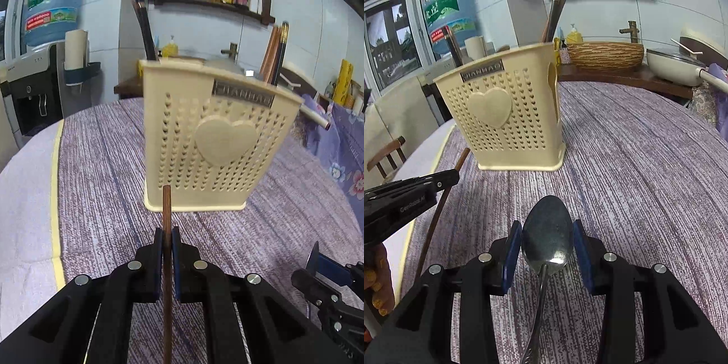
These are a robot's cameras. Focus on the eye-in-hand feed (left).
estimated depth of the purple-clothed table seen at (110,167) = 9.2 inches
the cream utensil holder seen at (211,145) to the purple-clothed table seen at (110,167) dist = 6.3 inches
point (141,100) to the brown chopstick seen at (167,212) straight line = 17.3 inches
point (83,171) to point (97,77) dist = 27.7 inches
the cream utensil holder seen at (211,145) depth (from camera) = 5.4 inches
